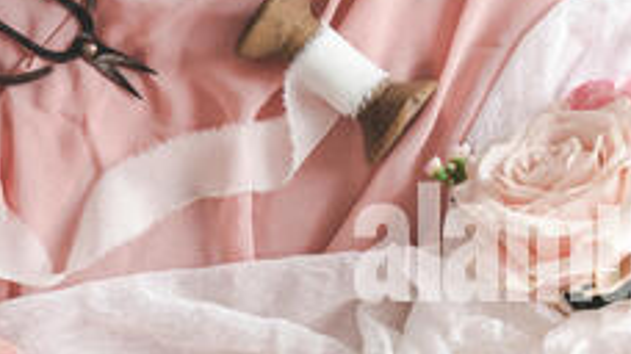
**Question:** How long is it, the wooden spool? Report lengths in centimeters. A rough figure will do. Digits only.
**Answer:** 9

